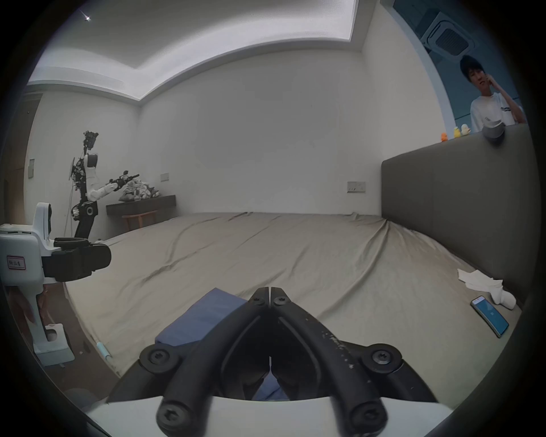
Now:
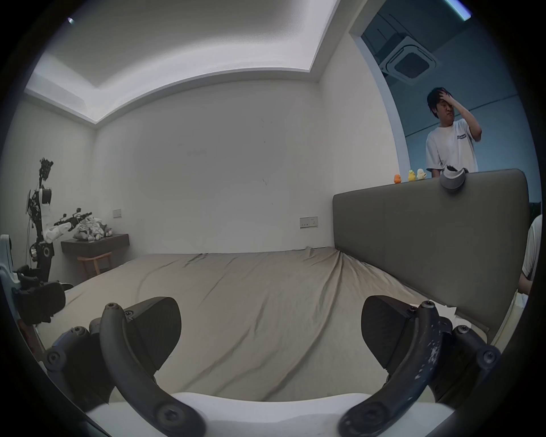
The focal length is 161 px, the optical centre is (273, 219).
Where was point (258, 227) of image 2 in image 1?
[304, 188]
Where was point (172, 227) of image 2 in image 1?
[218, 187]
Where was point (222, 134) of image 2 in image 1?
[268, 99]
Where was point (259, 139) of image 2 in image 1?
[305, 103]
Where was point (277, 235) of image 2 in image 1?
[324, 198]
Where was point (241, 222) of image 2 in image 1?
[288, 182]
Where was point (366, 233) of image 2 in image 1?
[414, 197]
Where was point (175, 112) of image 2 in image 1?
[220, 82]
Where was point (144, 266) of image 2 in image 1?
[188, 221]
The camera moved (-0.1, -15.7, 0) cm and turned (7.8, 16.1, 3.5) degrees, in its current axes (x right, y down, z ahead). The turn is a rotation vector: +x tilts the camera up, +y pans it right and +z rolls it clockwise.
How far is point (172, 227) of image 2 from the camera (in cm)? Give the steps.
Match in image 1: (218, 187)
Lens distortion: too large to triangulate
Estimated depth ≈ 139.2 cm
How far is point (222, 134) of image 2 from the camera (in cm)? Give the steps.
Match in image 1: (268, 99)
Lens distortion: too large to triangulate
Estimated depth ≈ 136.9 cm
